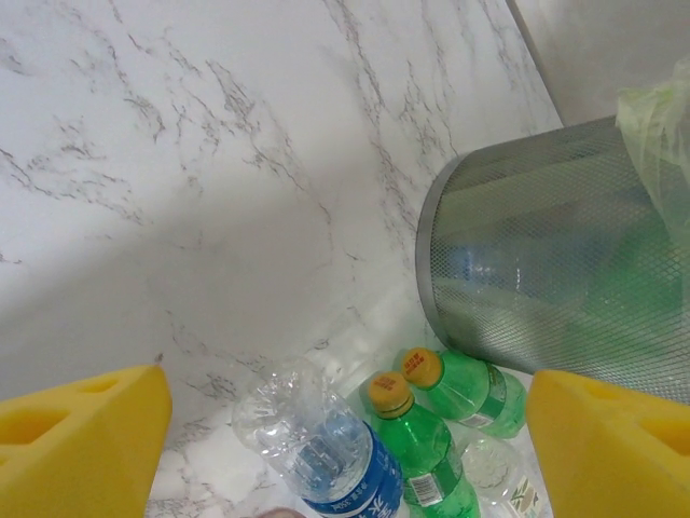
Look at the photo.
The surface at (278, 90) — depth?
About 28.6 centimeters
Depth reading at the surface at (615, 39)?
About 47.9 centimeters
Which is the more faraway one, the surface at (232, 323) or the surface at (109, 48)?
The surface at (232, 323)
dist the surface at (562, 411) to the surface at (109, 48)?
About 25.8 centimeters
Depth estimate for the surface at (429, 426), please.
About 31.6 centimeters
Which of the surface at (461, 410) or the surface at (562, 411) is the shorter distance from the camera?
The surface at (562, 411)
